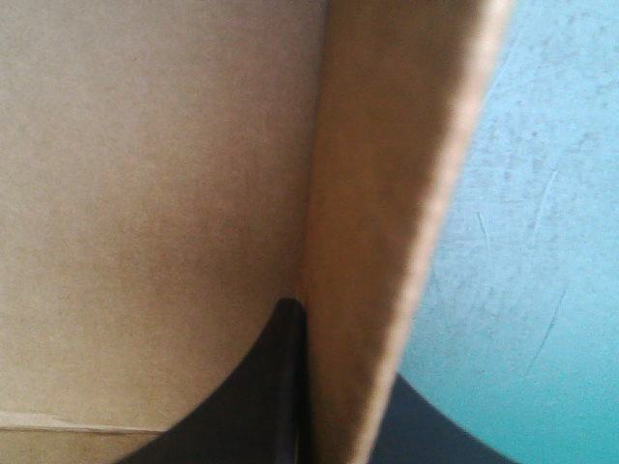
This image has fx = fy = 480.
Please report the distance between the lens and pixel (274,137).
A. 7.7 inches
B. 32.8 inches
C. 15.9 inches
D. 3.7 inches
A
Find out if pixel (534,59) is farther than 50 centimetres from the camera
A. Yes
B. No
B
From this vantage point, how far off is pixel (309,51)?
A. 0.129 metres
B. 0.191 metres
B
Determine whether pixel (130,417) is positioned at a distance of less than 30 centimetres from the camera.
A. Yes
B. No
A
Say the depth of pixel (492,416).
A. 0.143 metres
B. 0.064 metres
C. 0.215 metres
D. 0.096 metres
C
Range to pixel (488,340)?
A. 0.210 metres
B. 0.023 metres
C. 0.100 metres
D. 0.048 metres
A
